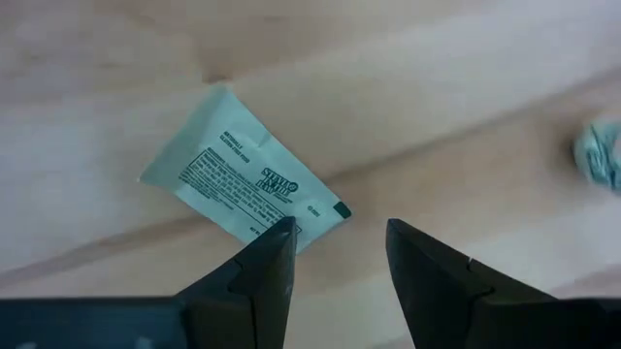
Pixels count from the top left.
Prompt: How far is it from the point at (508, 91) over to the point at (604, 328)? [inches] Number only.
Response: 3.2

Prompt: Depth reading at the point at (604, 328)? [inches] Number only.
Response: 1.4

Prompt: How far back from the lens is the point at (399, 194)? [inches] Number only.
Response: 4.3

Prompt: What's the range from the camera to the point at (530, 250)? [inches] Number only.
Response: 5.3

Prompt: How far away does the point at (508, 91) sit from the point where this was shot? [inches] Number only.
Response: 3.9

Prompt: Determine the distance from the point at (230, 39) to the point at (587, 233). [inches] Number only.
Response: 6.4

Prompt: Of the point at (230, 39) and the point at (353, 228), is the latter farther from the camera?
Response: Yes.

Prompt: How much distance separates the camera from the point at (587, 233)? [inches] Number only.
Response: 5.3

